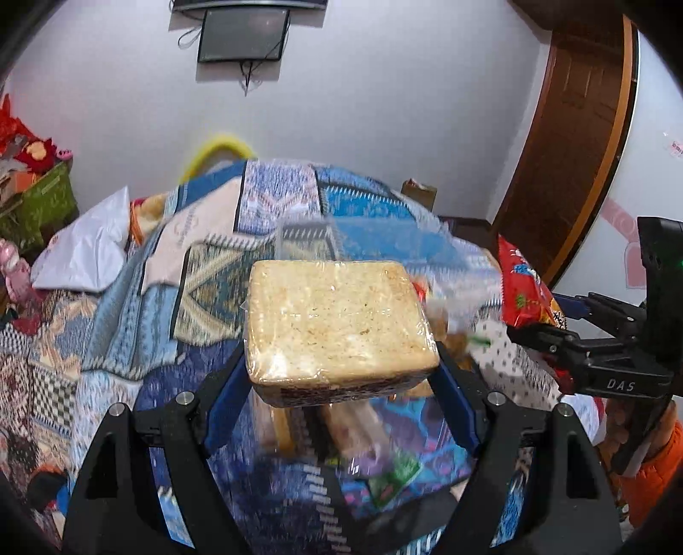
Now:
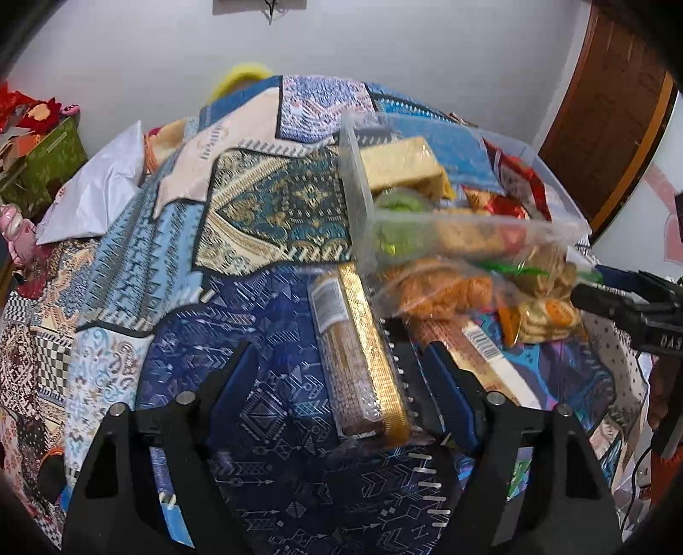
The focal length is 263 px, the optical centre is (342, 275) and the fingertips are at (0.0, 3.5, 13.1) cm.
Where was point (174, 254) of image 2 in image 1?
[157, 325]
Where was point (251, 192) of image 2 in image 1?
[213, 279]
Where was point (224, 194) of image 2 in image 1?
[193, 280]
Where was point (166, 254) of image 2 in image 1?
[151, 324]
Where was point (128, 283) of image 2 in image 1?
[123, 341]
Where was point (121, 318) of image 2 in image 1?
[118, 366]
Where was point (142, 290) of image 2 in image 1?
[134, 348]
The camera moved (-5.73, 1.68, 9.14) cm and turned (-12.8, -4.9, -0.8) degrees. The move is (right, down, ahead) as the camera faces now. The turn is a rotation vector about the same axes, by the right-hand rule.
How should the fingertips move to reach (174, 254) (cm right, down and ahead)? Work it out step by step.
Match in image 1: (157, 325)
Lens distortion: too large to triangulate
Estimated depth: about 21.0 cm
Right of the camera: about -15.7 cm
Down from the camera: about -2.0 cm
Offset = (right, down, depth) - fingertips = (-15.7, -2.0, 21.0) - (0.0, 3.5, 13.1) = (-15.7, -5.5, 7.9) cm
Between the fingers? no
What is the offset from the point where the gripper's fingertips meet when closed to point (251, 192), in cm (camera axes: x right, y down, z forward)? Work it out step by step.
Match in image 1: (213, 279)
Lens distortion: too large to triangulate
Estimated depth: about 27.5 cm
Right of the camera: about -10.3 cm
Down from the camera: about -9.5 cm
Offset = (right, down, depth) - fingertips = (-10.3, -9.5, 27.5) - (0.0, 3.5, 13.1) = (-10.3, -13.0, 14.4) cm
Between the fingers? no
